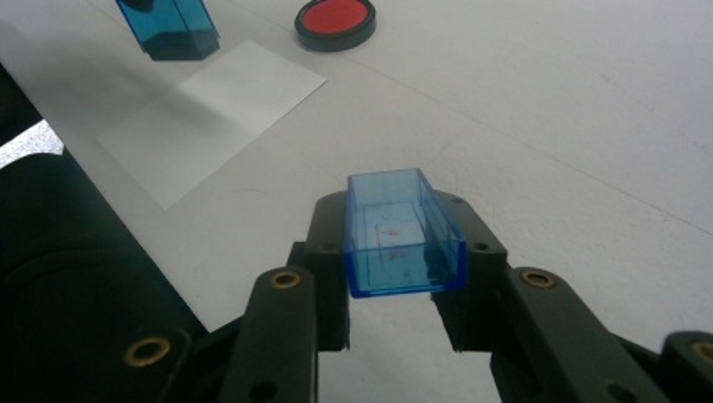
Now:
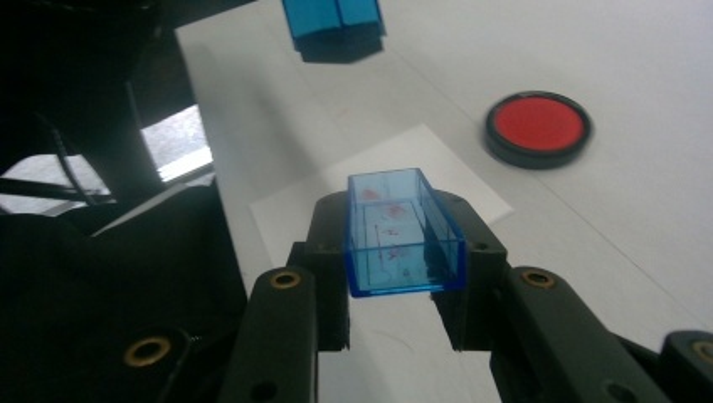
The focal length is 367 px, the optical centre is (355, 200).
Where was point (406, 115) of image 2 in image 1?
[232, 37]
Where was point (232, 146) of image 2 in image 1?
[67, 100]
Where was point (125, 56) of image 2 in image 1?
out of view
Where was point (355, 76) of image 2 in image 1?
hidden
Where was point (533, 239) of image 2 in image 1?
[346, 95]
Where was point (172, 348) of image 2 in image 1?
on the gripper
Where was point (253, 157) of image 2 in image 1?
[91, 102]
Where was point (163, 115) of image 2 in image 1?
out of view
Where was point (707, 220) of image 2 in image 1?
[457, 53]
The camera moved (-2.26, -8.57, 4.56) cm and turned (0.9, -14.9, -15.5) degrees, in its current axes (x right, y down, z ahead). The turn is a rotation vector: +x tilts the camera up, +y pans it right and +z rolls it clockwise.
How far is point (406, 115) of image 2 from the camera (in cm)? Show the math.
Same point in image 1: (232, 37)
Lens distortion: small
Without the rotation = (232, 37) rotated by (-0.9, 14.9, 15.5) degrees = (376, 36)
Parallax in y = 36 - 115 = -79 px
Pixels from centre = 36 - 200 = -164 px
Depth = (focal length × move down - pixels from centre × move ahead) / parallax = (367 × (-8.57) - (-164) × 4.56) / (-79) = (-3145.19 - (-747.84)) / (-79) = -2397.35 / (-79) = 30.3 cm
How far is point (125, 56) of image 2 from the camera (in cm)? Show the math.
Same point in image 1: out of view, so can't triangulate
Estimated depth ≈ 32.9 cm
